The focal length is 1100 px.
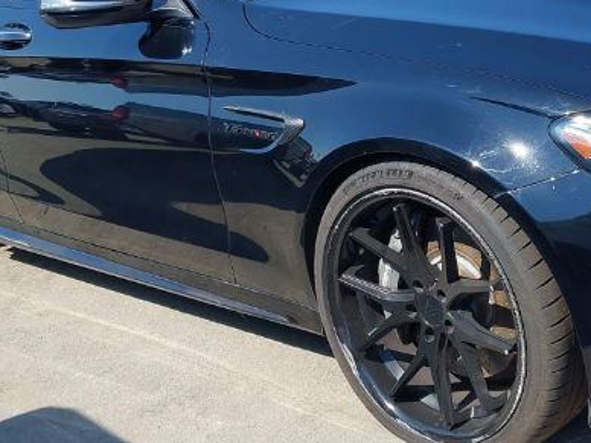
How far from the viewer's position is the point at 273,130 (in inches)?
116

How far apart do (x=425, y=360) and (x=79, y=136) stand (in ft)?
4.70

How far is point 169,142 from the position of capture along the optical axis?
129 inches

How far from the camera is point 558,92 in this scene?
2.39 metres

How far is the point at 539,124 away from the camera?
7.82 ft

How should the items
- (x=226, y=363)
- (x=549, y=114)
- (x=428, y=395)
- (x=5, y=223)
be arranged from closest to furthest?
(x=549, y=114), (x=428, y=395), (x=226, y=363), (x=5, y=223)

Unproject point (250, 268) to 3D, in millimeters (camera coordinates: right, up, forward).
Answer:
(-127, -134, 3233)

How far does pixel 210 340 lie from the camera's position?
3.87m

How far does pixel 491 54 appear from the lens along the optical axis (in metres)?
2.55

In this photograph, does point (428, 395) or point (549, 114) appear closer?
point (549, 114)

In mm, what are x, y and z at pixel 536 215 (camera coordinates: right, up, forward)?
(527, 12, 2376)

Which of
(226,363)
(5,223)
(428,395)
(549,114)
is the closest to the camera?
(549,114)

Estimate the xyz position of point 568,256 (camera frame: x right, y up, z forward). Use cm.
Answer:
(59, -8, 235)

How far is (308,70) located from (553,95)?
73cm

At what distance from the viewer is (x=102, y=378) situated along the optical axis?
12.3 feet

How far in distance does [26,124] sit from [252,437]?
1425 mm

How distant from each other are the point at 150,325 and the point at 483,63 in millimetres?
1989

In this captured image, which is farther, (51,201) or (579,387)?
(51,201)

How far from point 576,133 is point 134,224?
5.60 ft

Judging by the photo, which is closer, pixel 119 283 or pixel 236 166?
pixel 236 166

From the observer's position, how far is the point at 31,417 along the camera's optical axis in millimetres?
3562

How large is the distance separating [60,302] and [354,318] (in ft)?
6.16

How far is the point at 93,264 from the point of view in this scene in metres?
4.01
